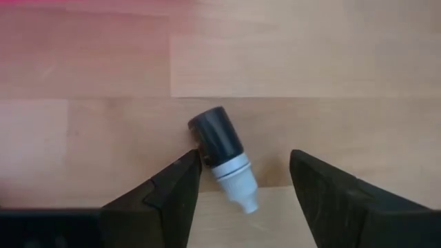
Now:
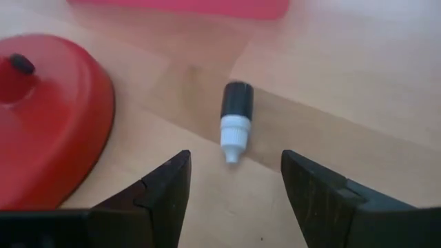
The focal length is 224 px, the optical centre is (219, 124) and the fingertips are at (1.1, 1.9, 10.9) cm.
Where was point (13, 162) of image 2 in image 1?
out of view
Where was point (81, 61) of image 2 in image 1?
out of view
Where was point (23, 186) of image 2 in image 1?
out of view
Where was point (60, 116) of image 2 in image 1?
out of view
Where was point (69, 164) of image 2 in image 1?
out of view
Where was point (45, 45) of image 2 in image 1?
out of view
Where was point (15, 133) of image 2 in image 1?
out of view
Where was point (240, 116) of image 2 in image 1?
[236, 156]
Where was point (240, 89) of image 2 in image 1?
[213, 120]
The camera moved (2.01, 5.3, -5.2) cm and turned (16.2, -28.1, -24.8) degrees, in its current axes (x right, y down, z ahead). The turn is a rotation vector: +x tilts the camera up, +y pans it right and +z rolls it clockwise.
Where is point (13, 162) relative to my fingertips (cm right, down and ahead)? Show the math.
Same point in image 1: out of view, so can't triangulate
Depth by eye: about 12.0 cm
Right of the camera: about -11.2 cm
Down from the camera: about 2.0 cm
Offset = (right, down, depth) - fingertips = (-11.2, 2.0, 12.0) - (1.1, 1.9, 10.9) = (-12.3, 0.1, 1.1) cm
Between the fingers? no
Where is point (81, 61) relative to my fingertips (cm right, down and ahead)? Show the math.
Same point in image 1: out of view, so can't triangulate
Depth by eye: about 15.4 cm
Right of the camera = (x - centre x) * depth / focal length = (81 - 219) * 15.4 / 224 = -9.5 cm
Down from the camera = (y - centre y) * depth / focal length = (61 - 124) * 15.4 / 224 = -4.3 cm
Offset = (right, down, depth) - fingertips = (-9.5, -4.3, 15.4) - (1.1, 1.9, 10.9) = (-10.6, -6.2, 4.5) cm
Between the fingers? no
